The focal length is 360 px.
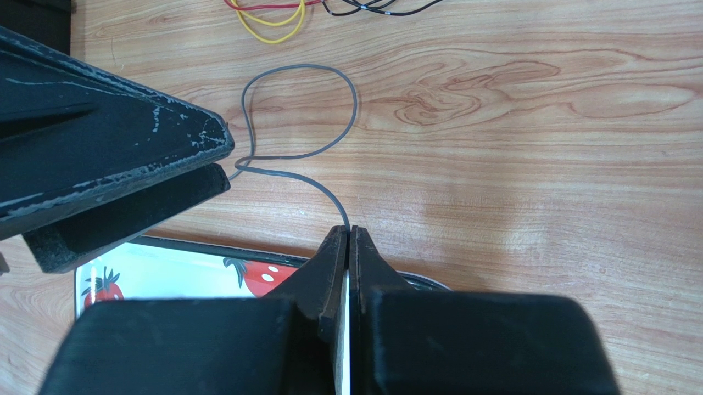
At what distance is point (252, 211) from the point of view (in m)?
0.25

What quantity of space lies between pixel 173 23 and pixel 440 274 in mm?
276

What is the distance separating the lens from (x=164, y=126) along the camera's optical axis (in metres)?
0.10

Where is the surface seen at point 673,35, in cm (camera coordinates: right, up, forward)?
(13.9, 6.8, 14.9)

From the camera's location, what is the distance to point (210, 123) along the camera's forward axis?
0.352 ft

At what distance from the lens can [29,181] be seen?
0.273 ft

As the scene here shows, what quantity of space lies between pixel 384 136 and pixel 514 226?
0.278ft

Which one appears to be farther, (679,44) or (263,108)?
(263,108)

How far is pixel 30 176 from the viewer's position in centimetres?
8.4

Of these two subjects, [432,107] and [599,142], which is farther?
[432,107]

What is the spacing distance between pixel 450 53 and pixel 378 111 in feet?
0.16

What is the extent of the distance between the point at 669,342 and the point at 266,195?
226 millimetres

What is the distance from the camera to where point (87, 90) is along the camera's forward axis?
9.5 centimetres

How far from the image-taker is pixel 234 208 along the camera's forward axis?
0.26 meters

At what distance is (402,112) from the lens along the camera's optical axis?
201 millimetres

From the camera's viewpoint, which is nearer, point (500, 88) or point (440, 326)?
point (440, 326)

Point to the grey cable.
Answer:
(301,70)

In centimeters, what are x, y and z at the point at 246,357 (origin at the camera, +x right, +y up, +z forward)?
(-0.9, -1.4, 3.0)
